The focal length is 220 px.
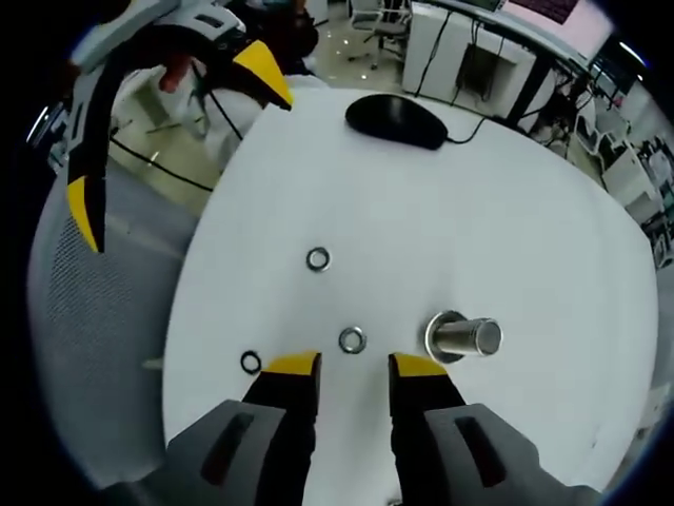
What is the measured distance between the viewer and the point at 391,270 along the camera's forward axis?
165 mm

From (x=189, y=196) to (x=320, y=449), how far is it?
5.061 ft

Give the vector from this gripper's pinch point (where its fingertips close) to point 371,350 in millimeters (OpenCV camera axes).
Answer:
(14, 3, 21)

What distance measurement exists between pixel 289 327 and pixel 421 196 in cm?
15.4

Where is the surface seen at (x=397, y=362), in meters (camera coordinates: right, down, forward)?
(0.024, 0.048, 0.093)

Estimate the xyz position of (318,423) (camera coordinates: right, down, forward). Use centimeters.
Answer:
(-1.9, 12.0, 12.9)

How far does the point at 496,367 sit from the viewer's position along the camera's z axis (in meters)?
0.135

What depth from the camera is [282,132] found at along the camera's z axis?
8.71 inches

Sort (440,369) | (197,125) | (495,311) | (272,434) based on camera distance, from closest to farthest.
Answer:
(272,434) < (440,369) < (495,311) < (197,125)

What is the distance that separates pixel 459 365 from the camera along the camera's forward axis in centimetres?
13.9

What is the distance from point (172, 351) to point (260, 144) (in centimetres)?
23.3

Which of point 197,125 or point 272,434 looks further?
point 197,125

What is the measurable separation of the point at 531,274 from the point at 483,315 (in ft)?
0.241

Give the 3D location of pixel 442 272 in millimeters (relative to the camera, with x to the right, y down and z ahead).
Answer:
(76, 12, 163)

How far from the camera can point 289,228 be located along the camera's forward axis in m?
0.179

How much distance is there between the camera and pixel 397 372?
84 millimetres

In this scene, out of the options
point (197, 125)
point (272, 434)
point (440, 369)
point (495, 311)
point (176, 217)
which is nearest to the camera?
point (272, 434)

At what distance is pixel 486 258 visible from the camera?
16.5 centimetres

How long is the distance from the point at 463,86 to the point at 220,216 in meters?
2.192

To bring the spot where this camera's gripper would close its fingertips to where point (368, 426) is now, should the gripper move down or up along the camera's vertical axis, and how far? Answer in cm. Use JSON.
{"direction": "down", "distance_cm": 6.0}

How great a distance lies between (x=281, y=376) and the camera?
0.079 m

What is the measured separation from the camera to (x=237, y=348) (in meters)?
0.148

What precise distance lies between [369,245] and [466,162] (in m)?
0.147

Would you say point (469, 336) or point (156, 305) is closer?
point (469, 336)

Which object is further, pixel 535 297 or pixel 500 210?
pixel 500 210

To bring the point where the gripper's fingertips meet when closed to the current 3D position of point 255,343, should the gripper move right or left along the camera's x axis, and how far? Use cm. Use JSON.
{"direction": "left", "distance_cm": 7.2}

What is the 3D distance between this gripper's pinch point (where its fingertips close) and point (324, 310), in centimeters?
4.4
